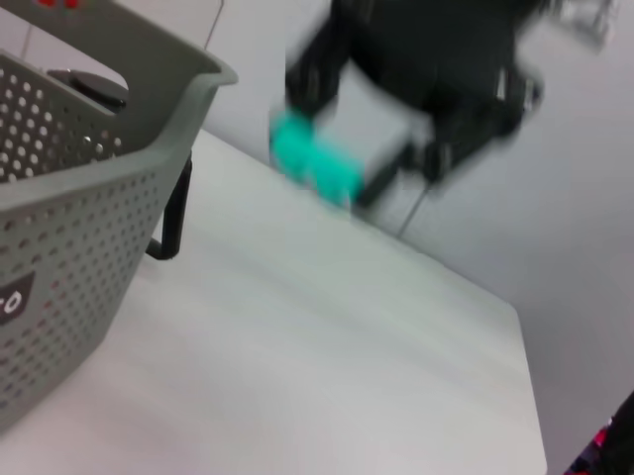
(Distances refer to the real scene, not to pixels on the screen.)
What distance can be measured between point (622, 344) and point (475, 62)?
71.0 cm

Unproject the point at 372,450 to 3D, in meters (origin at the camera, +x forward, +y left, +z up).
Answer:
(0.425, -0.044, -0.147)

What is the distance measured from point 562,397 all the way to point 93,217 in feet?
2.643

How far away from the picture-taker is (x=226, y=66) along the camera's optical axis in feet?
1.102

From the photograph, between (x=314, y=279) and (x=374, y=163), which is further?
(x=374, y=163)

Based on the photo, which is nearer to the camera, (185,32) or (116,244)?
(116,244)

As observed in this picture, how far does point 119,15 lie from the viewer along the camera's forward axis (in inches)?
14.10

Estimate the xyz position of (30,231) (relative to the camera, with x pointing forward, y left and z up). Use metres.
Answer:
(0.214, 0.098, 0.004)

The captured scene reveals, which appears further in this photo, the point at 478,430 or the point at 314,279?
the point at 314,279

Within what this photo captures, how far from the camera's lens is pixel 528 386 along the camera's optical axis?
64.7cm

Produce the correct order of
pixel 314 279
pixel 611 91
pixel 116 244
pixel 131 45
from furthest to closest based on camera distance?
pixel 611 91 → pixel 314 279 → pixel 131 45 → pixel 116 244

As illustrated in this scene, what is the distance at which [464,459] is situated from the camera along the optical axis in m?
0.470

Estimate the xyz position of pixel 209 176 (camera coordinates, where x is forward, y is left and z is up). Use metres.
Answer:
(0.738, 0.123, 0.080)

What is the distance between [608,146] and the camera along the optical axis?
2.578 feet

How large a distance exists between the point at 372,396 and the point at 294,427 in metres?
0.099

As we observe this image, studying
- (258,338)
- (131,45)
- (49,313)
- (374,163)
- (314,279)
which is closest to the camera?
(49,313)

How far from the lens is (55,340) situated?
0.288 m

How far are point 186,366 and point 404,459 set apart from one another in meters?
0.168

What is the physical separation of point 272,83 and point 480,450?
1.931 feet

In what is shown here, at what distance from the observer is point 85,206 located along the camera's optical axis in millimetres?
244

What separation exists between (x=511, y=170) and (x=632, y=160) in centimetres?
14.6

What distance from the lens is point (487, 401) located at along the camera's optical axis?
572 millimetres

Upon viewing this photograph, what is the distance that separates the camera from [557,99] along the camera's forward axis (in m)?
0.789
